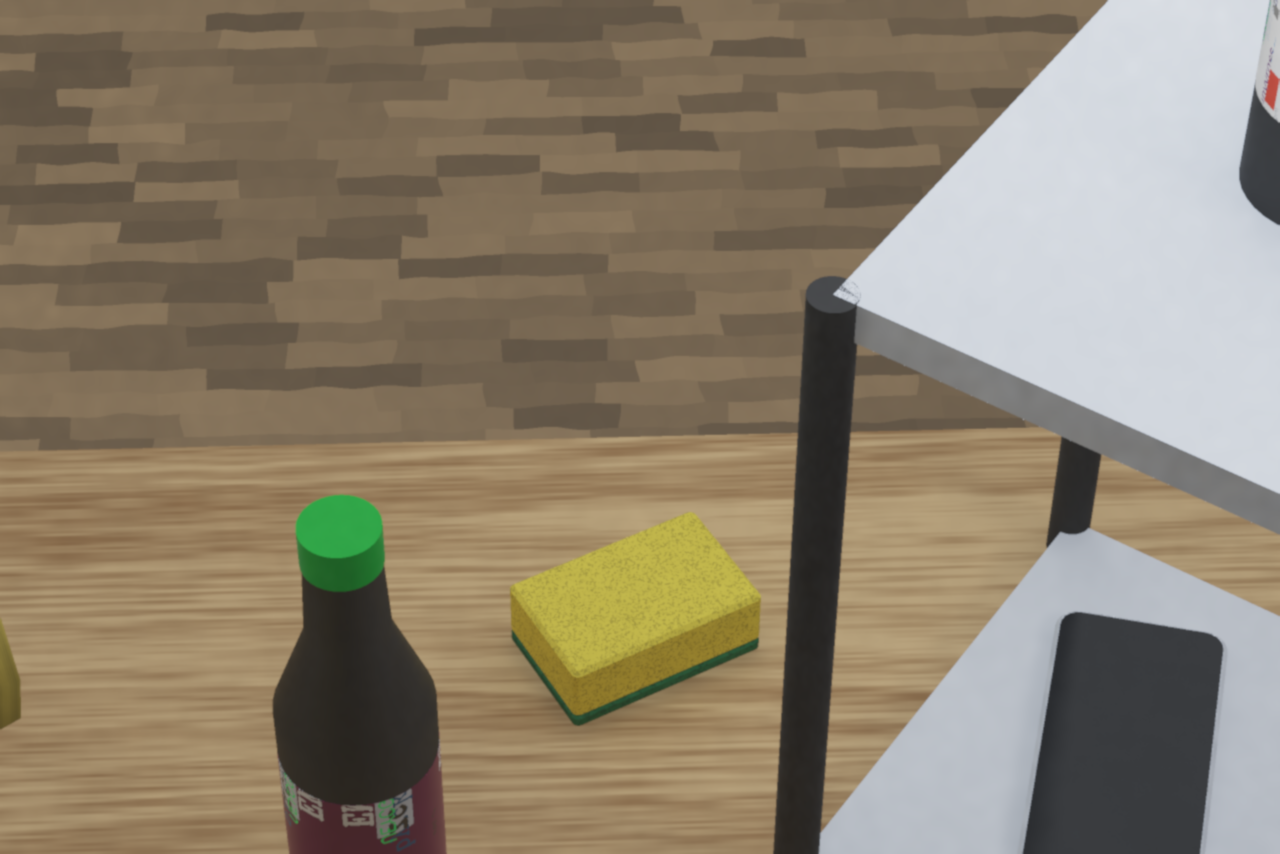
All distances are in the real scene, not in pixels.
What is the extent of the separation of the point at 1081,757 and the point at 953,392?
1529 millimetres

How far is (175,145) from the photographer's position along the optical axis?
3.024 meters

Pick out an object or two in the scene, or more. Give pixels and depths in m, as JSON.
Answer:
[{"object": "sponge", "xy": [634, 617], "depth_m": 1.312}]

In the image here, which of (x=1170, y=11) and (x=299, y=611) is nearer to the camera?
(x=1170, y=11)

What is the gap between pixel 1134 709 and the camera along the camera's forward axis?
4.231 feet

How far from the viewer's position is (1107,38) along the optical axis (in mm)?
1124

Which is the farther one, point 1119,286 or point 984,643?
point 984,643

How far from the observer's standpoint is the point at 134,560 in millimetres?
1380

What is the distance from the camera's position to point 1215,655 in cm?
131.1

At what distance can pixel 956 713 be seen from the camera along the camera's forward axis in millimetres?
1298

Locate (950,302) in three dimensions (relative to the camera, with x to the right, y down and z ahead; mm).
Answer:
(101, -41, 1024)

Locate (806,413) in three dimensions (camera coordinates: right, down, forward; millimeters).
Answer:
(56, -5, 1057)

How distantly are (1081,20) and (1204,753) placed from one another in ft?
6.519

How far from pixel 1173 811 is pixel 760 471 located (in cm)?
26.7

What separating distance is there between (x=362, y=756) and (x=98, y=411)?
1692 mm

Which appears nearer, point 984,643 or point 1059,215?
point 1059,215

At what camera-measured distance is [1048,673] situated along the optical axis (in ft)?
4.281

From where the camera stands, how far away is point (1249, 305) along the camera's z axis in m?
1.024
